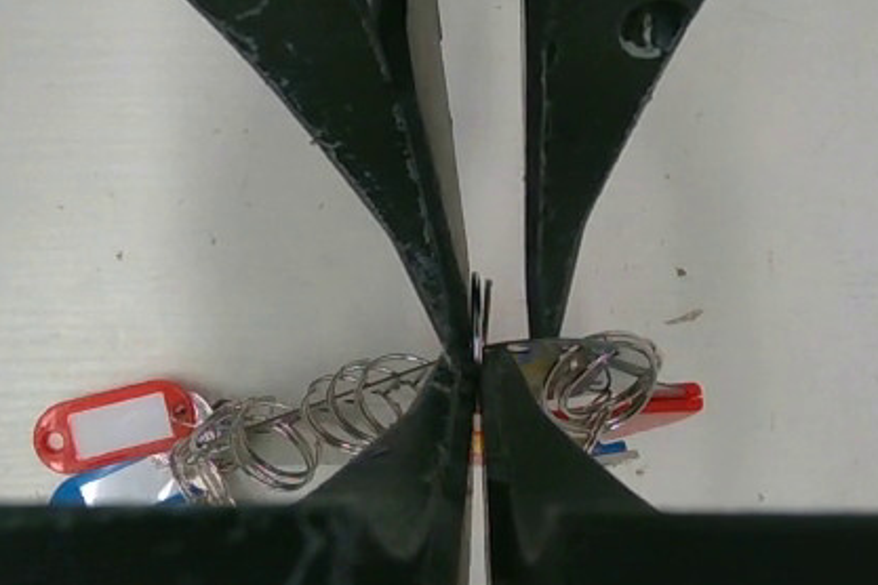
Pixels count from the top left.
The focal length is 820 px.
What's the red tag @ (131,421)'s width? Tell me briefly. Side to side, the width of the red tag @ (131,421) is about 22 millimeters.
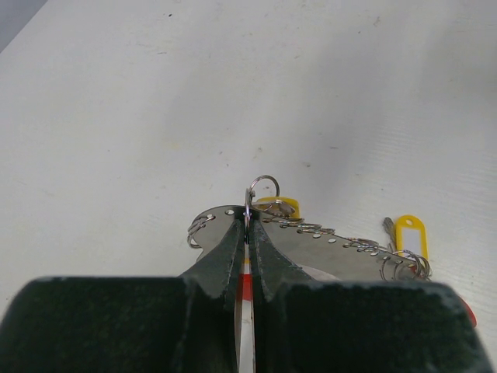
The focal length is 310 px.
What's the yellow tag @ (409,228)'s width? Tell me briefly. Side to side, the width of the yellow tag @ (409,228) is about 22 millimeters.
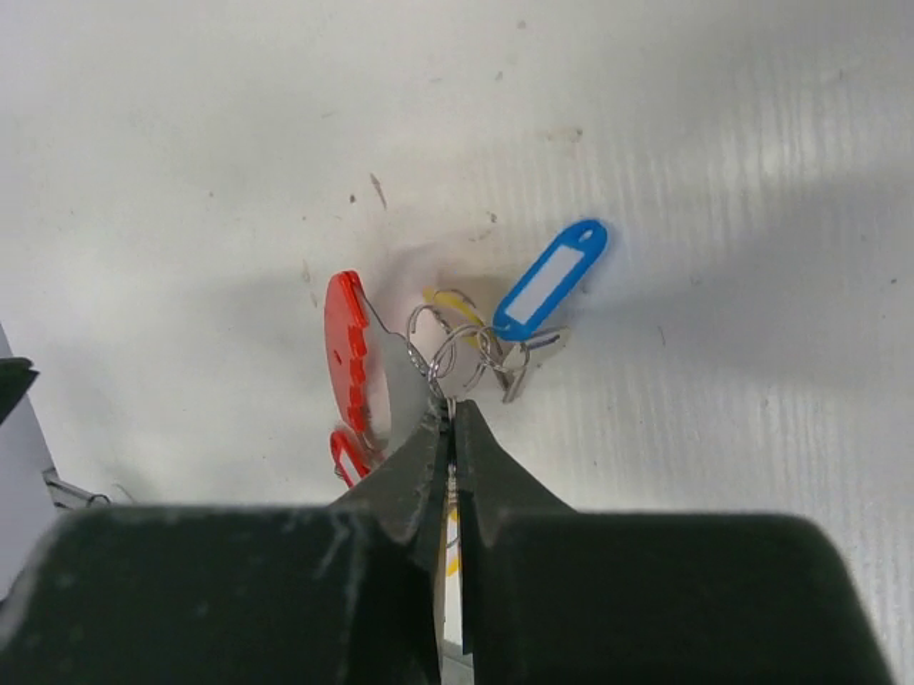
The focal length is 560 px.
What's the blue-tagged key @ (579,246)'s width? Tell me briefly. Side to side, the width of the blue-tagged key @ (579,246) is about 16 millimeters.
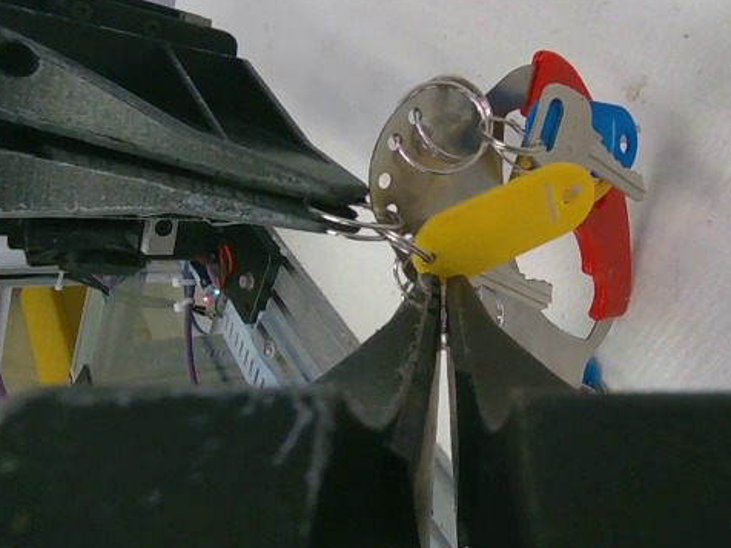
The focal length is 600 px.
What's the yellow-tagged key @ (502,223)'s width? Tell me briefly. Side to side, the width of the yellow-tagged key @ (502,223) is about 17 millimeters.
